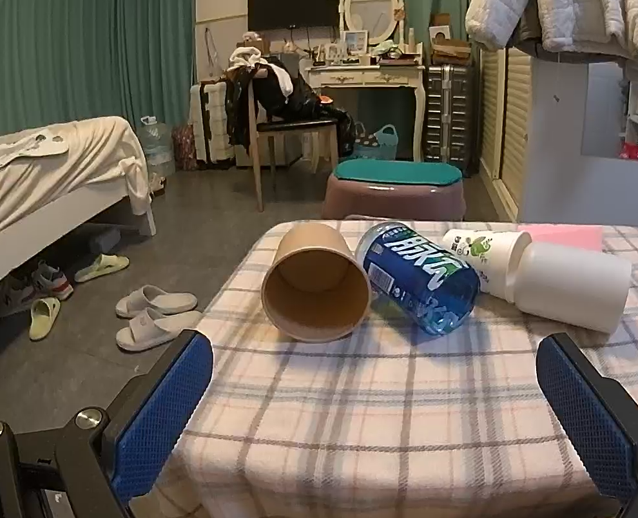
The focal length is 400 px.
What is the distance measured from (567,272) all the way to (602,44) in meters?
1.011

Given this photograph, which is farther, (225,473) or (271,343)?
(271,343)

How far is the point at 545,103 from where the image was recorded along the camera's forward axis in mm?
1076

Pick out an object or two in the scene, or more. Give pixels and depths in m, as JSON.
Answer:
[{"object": "plain white cup", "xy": [571, 287], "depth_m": 0.282}, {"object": "green cushion", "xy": [399, 172], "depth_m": 0.929}, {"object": "blue printed cup", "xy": [421, 276], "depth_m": 0.307}, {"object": "plaid-covered table", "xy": [388, 412], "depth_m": 0.261}, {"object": "printed white cup", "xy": [482, 250], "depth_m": 0.348}, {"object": "brown paper cup", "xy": [316, 284], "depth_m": 0.398}]

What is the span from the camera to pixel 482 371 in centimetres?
28.4

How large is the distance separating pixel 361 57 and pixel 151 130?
1.594 m

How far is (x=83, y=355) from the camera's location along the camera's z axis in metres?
1.076

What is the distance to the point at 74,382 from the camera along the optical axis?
0.967 m

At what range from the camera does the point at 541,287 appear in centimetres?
30.0

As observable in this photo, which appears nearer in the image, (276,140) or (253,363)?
(253,363)

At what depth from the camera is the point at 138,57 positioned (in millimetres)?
3068

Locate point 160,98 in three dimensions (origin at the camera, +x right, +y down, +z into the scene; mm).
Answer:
(-1485, -1403, 3190)

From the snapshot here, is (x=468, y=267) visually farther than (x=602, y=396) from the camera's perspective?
Yes

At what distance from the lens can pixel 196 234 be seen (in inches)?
72.68

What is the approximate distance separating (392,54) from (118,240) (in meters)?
1.913

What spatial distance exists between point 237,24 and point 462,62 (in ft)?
5.837

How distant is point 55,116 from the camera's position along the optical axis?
2.584 metres

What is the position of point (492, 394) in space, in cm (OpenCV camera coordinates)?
(12.3, 10.3, 26.0)
